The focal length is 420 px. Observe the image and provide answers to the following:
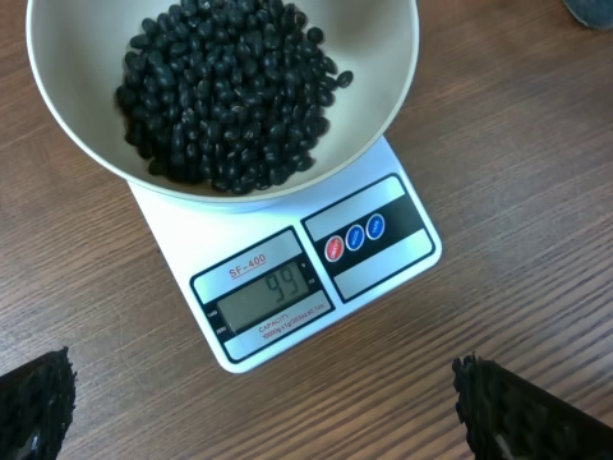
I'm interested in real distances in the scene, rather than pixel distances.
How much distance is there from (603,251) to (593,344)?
64 millimetres

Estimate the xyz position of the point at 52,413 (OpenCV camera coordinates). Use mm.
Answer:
(-53, 39, 83)

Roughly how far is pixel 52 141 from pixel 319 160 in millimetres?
176

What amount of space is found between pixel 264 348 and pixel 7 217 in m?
0.180

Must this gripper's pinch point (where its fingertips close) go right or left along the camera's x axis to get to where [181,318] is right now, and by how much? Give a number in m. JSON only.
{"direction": "left", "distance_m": 0.068}

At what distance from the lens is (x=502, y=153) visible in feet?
0.980

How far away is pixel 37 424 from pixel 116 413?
0.589 ft

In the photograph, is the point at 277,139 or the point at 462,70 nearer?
the point at 277,139

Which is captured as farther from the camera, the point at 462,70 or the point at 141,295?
the point at 462,70

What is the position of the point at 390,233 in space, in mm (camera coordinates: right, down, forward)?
(50, 2, 257)

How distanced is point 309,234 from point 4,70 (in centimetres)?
23.2

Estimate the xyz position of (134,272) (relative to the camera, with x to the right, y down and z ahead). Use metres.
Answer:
(-0.106, 0.026, 0.249)

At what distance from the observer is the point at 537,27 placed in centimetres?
32.3

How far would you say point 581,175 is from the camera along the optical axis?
0.996 ft

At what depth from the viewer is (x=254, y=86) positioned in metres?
0.224

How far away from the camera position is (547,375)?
27.4cm

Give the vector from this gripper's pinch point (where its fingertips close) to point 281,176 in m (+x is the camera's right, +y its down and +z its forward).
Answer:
(-0.006, -0.062, 0.126)

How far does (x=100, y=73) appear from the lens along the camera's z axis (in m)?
0.211

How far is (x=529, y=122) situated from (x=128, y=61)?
0.271 metres

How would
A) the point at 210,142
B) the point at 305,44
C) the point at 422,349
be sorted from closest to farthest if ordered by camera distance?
the point at 210,142, the point at 305,44, the point at 422,349

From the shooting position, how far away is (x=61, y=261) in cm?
24.4

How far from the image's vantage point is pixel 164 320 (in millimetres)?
247

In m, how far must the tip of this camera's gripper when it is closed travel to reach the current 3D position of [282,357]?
0.164

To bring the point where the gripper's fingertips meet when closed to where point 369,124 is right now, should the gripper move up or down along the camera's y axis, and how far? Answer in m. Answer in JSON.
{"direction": "up", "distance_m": 0.083}

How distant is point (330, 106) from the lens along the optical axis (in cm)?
24.1

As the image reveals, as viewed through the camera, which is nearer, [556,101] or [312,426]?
[312,426]

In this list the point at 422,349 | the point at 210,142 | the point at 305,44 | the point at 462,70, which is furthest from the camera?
the point at 462,70
